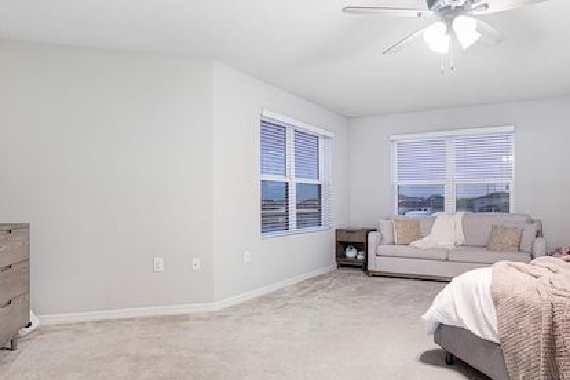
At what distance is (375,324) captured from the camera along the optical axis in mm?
3269

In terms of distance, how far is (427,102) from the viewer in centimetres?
545

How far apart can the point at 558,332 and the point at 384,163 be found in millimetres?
4854

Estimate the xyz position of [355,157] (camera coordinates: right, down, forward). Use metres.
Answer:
(1.19, -0.52, 6.55)

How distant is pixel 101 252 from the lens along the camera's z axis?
12.1 ft

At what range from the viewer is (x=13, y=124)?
11.7ft

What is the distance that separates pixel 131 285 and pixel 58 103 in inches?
65.8

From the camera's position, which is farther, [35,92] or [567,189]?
[567,189]

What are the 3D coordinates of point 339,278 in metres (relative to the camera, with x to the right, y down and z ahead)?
(0.74, 1.19, 5.28)

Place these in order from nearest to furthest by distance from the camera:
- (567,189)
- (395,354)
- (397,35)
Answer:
(395,354) → (397,35) → (567,189)

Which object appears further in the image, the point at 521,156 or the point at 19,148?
the point at 521,156

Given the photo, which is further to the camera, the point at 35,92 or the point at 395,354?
the point at 35,92

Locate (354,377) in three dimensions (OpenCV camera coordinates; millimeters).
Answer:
(411, 1095, 2270)

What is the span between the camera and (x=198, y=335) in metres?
3.14

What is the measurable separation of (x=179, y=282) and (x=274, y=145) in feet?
6.50

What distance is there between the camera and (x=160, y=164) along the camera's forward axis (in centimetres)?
385

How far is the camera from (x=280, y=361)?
2559mm

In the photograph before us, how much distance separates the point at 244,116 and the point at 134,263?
1.81 meters

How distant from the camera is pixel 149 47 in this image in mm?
3712

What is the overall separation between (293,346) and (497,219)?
3656 millimetres

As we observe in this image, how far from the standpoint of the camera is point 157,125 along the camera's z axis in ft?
12.7

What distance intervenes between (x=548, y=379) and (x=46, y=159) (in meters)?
3.85

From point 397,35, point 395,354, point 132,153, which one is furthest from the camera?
point 132,153
